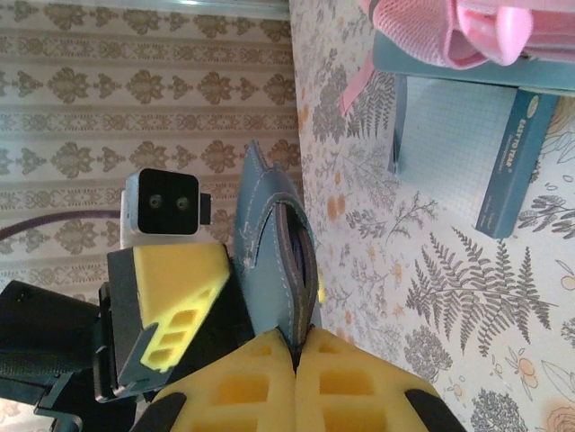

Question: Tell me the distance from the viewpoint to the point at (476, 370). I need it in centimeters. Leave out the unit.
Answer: 26.7

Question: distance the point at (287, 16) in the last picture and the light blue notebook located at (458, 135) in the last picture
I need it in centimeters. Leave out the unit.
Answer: 63.6

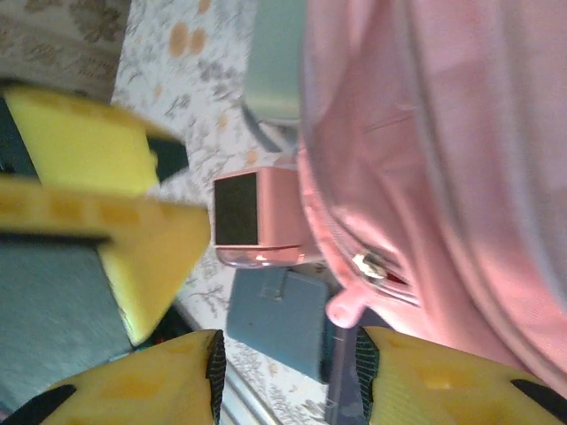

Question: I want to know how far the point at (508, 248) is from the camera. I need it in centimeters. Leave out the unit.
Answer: 11.9

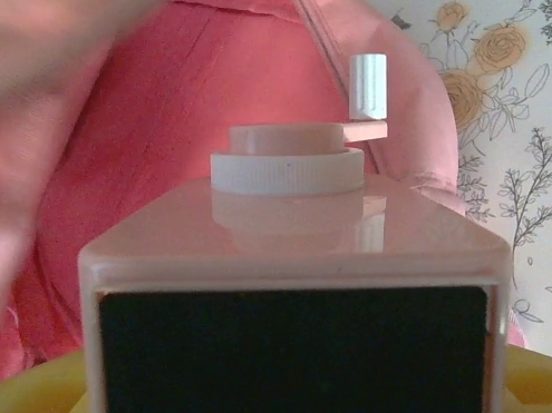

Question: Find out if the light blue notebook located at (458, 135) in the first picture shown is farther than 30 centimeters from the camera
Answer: No.

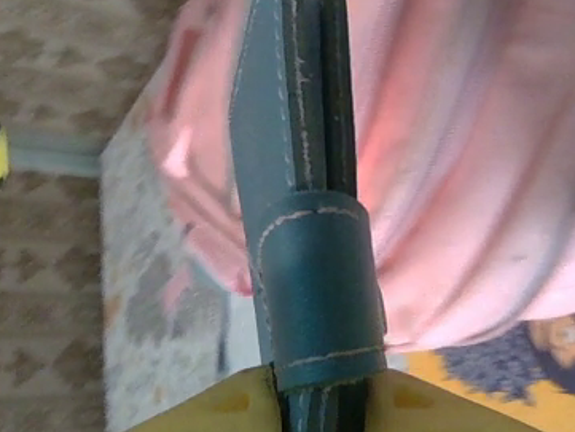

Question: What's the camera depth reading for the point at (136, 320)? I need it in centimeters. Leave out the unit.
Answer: 76.6

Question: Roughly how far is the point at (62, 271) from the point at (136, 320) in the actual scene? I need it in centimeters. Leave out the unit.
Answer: 23.1

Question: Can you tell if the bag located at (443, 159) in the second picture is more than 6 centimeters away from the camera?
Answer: Yes.

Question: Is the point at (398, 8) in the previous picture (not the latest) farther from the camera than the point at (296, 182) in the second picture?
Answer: Yes.

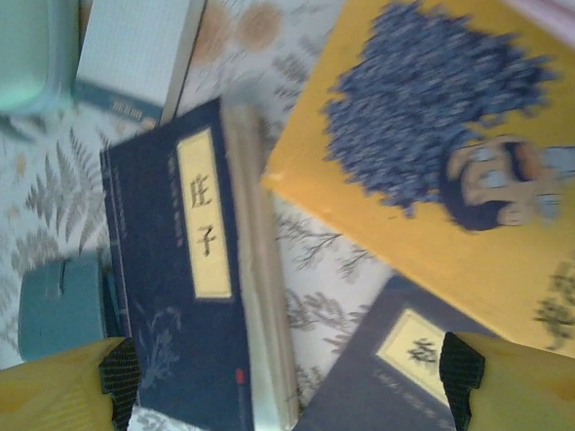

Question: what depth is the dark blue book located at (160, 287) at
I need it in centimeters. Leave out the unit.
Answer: 24.5

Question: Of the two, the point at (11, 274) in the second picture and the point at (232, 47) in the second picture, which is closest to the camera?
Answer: point at (11, 274) in the second picture

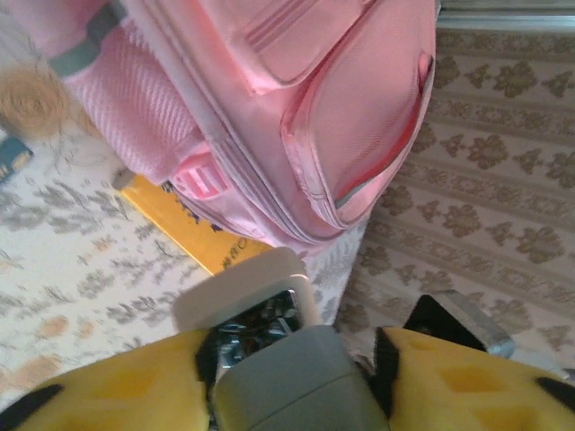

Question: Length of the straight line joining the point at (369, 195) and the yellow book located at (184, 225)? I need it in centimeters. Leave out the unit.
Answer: 16.8

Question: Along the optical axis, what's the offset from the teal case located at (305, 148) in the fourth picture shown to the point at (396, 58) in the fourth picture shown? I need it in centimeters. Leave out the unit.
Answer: 12.7

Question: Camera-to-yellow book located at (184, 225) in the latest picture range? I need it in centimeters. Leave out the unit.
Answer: 31.6

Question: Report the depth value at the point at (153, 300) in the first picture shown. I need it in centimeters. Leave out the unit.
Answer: 13.5

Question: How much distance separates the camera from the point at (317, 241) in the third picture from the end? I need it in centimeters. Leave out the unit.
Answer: 7.1

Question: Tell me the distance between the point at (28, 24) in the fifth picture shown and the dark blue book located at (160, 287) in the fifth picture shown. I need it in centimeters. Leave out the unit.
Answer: 20.5

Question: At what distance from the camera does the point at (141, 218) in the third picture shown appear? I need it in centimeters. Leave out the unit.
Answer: 6.9

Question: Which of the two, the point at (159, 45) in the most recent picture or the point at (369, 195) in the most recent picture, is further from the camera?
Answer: point at (369, 195) in the most recent picture

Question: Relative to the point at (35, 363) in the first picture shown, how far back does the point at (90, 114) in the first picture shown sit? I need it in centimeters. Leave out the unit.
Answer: 44.8

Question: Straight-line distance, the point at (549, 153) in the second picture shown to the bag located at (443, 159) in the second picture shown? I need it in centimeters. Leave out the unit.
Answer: 3.7

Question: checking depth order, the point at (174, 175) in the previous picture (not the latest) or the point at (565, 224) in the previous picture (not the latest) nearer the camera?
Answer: point at (565, 224) in the previous picture (not the latest)

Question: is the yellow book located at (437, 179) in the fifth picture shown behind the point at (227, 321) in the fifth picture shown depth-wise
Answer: No.

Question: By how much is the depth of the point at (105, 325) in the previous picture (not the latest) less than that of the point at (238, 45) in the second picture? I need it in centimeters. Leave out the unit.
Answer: 7.2

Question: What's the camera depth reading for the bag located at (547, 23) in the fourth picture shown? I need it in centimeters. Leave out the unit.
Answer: 18.2

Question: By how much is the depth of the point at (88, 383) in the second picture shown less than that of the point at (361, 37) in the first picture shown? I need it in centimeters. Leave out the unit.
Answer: 34.9

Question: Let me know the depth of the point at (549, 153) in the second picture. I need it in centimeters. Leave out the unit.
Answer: 9.8

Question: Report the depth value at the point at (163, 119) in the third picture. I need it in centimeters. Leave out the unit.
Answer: 27.4

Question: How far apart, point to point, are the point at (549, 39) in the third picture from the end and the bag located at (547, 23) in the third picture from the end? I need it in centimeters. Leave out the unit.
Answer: 0.5

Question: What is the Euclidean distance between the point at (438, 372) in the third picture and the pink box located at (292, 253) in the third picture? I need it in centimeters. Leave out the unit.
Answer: 2.2

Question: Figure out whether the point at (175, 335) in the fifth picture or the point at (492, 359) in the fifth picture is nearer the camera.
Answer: point at (492, 359) in the fifth picture

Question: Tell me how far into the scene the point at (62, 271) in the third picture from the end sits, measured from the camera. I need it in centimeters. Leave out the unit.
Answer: 93.6

